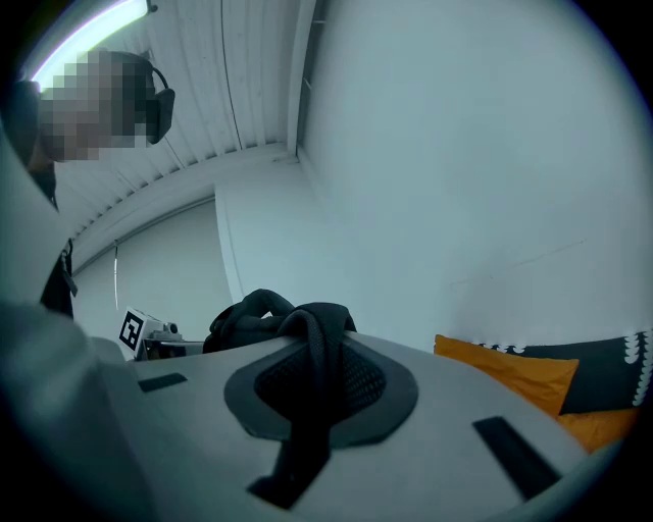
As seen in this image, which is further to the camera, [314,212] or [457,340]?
[314,212]

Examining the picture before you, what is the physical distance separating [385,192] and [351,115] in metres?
0.47

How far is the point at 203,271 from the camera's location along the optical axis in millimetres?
1153

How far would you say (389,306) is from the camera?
948mm

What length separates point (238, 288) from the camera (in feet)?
3.40

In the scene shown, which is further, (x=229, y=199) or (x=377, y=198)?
(x=229, y=199)

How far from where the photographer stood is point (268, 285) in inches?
43.15

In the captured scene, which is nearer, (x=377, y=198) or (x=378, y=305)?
(x=377, y=198)

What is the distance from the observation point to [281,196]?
1.30 meters

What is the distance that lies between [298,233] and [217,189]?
88.3 centimetres

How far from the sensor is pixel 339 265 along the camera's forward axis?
125.6cm

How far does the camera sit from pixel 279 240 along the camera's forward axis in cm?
120.0

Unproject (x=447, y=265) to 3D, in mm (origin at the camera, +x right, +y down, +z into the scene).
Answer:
(457, 31, 502)

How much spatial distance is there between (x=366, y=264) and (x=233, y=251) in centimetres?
101.5

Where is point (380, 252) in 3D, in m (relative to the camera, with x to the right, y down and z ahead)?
(0.308, -0.030, 0.876)

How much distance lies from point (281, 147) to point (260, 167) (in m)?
0.30

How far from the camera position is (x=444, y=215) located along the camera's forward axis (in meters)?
0.46
